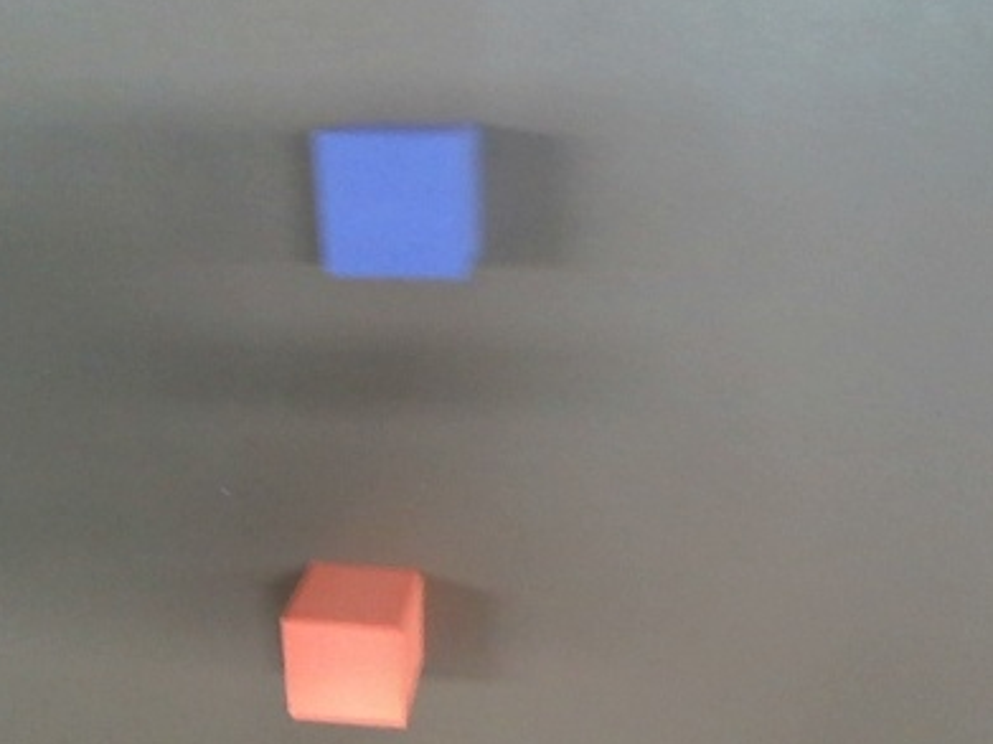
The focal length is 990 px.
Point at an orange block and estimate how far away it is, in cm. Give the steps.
Location: (354, 618)
Opposite edges: (347, 722), (357, 567)
Apparent span = √((357 − 347)² + (722 − 567)²) = 155 px
Actual span ≈ 8.3 cm
Depth = focal length × actual span ÷ apparent span = 990 × 8.3 ÷ 155 = 53.0 cm
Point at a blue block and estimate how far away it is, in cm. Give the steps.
Location: (399, 186)
Opposite edges: (318, 201), (481, 201)
Apparent span = 481 − 318 = 163 px
Actual span ≈ 6.9 cm
Depth = focal length × actual span ÷ apparent span = 990 × 6.9 ÷ 163 = 41.9 cm
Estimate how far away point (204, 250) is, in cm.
49.0
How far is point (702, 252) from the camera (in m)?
0.47
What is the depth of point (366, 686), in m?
0.51
